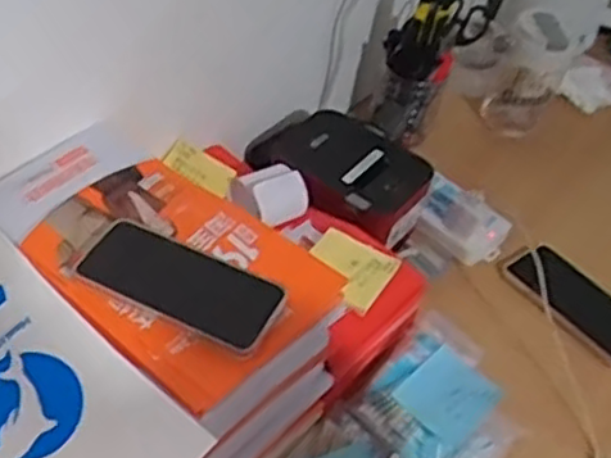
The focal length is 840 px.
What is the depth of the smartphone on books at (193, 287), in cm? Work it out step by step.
Opposite edges: (92, 244), (271, 327)
True size ~ 15.1 cm
Size in pixels = sqrt((271 - 92)**2 + (327 - 244)**2) = 197 px
Depth = focal length * true size / size in pixels = 840 * 15.1 / 197 = 64.4 cm
